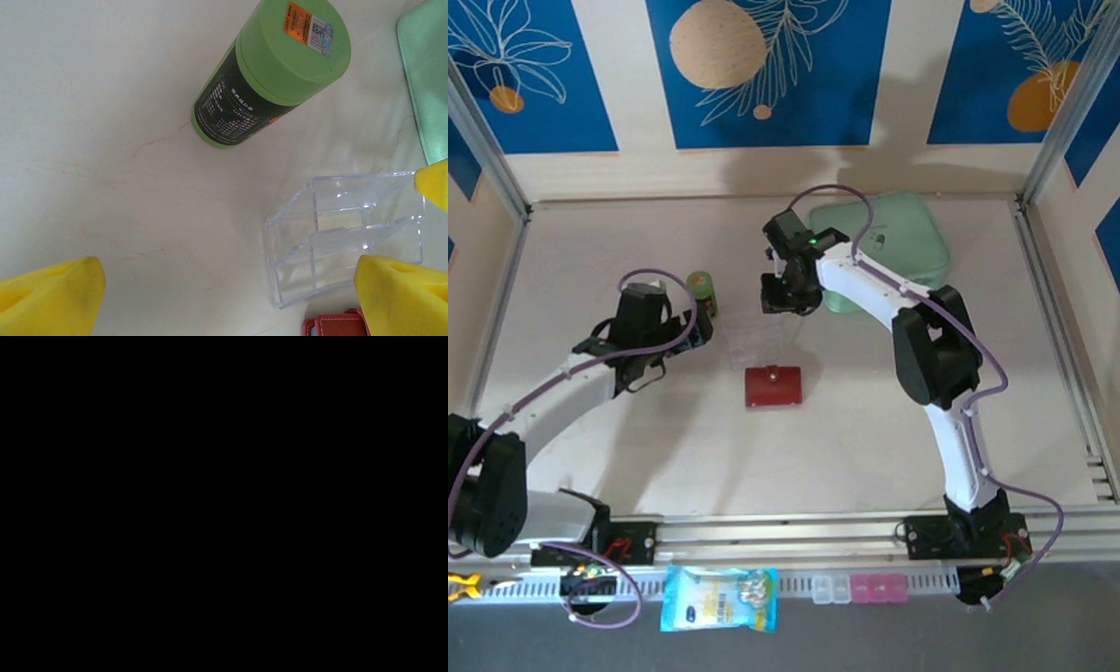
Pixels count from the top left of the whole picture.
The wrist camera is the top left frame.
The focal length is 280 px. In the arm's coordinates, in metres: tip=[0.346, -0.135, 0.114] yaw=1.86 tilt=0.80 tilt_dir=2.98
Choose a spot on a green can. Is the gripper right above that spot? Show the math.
Green can: at (273, 70)
Where the gripper would land: (168, 256)
Error right in the picture ~ 0.019 m
Error up in the picture ~ 0.080 m
Picture right, in the arm's axes = (cos(yaw), sin(yaw)) = (cos(1.86), sin(1.86)) = (-0.285, 0.958)
Picture up, in the arm's axes = (-sin(yaw), cos(yaw)) = (-0.958, -0.285)
Move = error right * picture right + error up * picture up = 0.019 * (-0.285, 0.958) + 0.080 * (-0.958, -0.285) = (-0.082, -0.005) m
New position = tip + move = (0.346, -0.135) + (-0.082, -0.005) = (0.264, -0.140) m
Distance to move = sqrt((-0.082)**2 + (-0.005)**2) = 0.082 m
Lined up (within 0.02 m)? 0.082 >= 0.02, so no
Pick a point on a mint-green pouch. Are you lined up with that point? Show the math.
Mint-green pouch: at (427, 77)
Where the gripper would land: (168, 256)
Error right in the picture ~ 0.262 m
Error up in the picture ~ 0.176 m
Picture right, in the arm's axes = (cos(yaw), sin(yaw)) = (cos(1.86), sin(1.86)) = (-0.285, 0.958)
Picture up, in the arm's axes = (-sin(yaw), cos(yaw)) = (-0.958, -0.285)
Move = error right * picture right + error up * picture up = 0.262 * (-0.285, 0.958) + 0.176 * (-0.958, -0.285) = (-0.243, 0.201) m
New position = tip + move = (0.346, -0.135) + (-0.243, 0.201) = (0.103, 0.066) m
Distance to move = sqrt((-0.243)**2 + 0.201**2) = 0.315 m
Lined up (within 0.02 m)? 0.315 >= 0.02, so no
